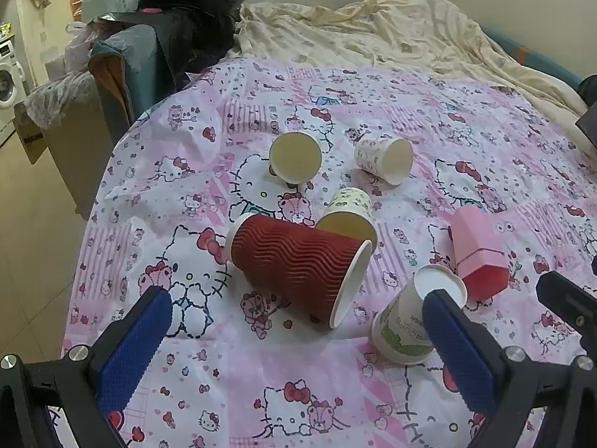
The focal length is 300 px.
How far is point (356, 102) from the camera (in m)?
0.62
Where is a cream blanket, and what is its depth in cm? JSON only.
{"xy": [426, 33], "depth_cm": 118.2}
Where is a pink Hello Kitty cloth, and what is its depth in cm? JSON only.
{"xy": [252, 401], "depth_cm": 20.7}
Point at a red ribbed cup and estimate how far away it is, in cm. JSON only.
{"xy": [317, 269], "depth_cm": 23.7}
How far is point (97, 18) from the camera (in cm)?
55.6
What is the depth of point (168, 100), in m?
0.45
